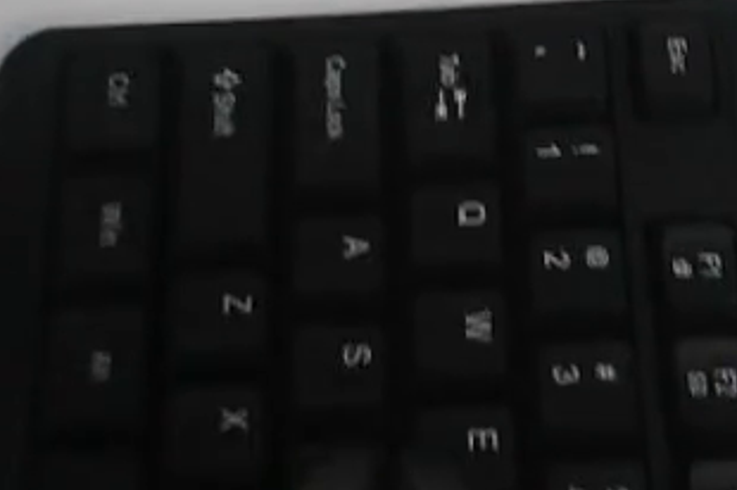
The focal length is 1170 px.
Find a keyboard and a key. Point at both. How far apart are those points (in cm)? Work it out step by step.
Keyboard: at (500, 241), depth ≈ 18.6 cm
Key: at (93, 377), depth ≈ 18.2 cm
Offset in the image plane ≈ 6.7 cm
Depth offset = 18.6 - 18.2 = 0.4 cm
Total distance = sqrt(offset in the image plane^2 + depth offset^2) = sqrt(6.7^2 + 0.4^2) = 6.7 cm
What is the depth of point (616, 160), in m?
0.19
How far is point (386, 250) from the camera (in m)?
0.19
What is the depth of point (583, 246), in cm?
18.4
